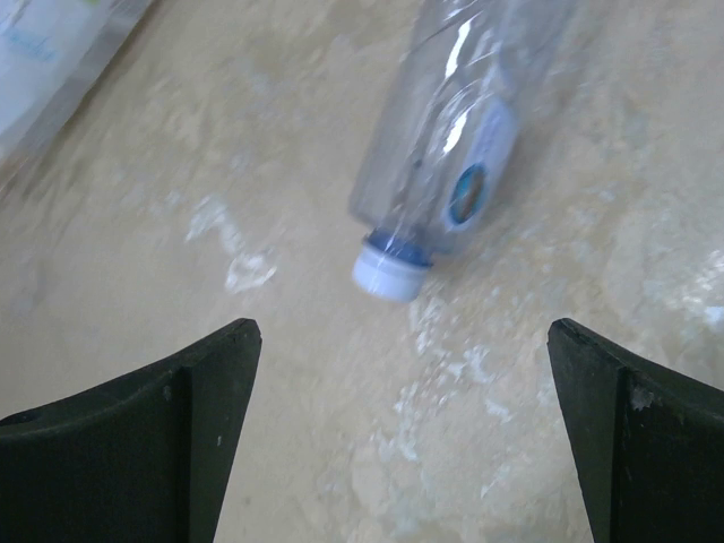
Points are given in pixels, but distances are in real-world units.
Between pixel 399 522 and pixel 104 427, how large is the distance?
0.764ft

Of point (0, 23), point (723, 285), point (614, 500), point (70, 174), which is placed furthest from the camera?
point (70, 174)

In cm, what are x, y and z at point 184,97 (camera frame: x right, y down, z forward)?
(-9.6, -9.5, 27.6)

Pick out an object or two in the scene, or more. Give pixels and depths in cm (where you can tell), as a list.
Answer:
- bench (655, 170): 20.2 cm
- clear bottle (434, 147)

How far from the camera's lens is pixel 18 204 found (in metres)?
0.329

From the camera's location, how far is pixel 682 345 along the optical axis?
0.208 meters

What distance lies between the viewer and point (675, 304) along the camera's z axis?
0.678ft

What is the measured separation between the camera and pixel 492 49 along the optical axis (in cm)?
21.8

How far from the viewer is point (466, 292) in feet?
0.784

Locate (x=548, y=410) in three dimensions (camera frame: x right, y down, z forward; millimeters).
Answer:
(92, 69, 233)

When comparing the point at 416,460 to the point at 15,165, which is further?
the point at 15,165

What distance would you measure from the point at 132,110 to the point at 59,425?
25.6cm

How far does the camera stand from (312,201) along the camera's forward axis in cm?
25.9

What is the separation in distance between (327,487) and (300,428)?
0.125 ft

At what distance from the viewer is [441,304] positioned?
244 mm

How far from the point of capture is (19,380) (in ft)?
1.159

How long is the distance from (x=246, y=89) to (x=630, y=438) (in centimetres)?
24.3

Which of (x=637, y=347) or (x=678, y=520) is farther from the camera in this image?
(x=637, y=347)
